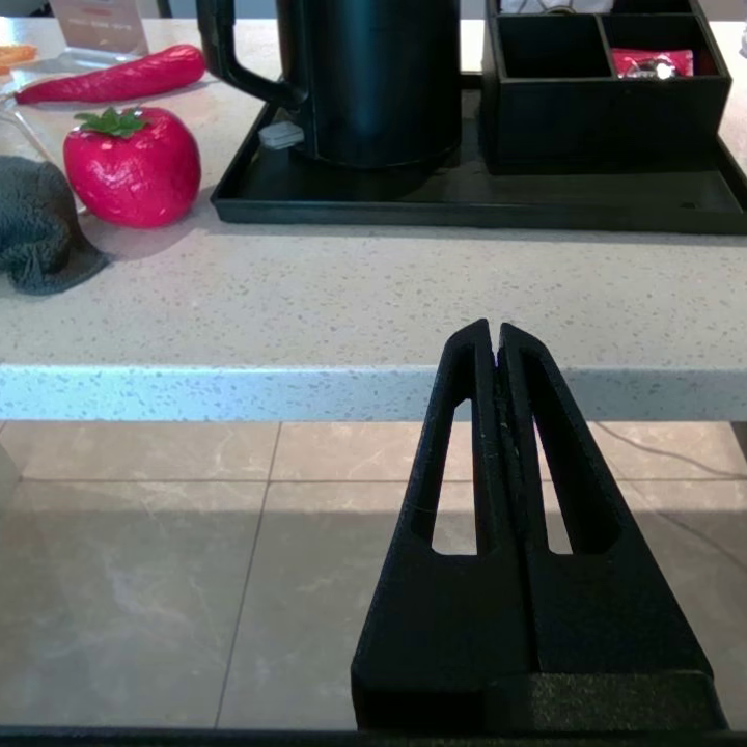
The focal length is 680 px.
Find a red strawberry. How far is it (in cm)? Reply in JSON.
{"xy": [129, 151], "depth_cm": 39.5}
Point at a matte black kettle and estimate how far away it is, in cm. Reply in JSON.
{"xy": [368, 50], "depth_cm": 45.4}
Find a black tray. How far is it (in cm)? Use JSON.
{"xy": [687, 193], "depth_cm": 48.3}
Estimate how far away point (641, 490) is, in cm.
141.5
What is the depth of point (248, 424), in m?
1.58
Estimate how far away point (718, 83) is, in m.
0.48
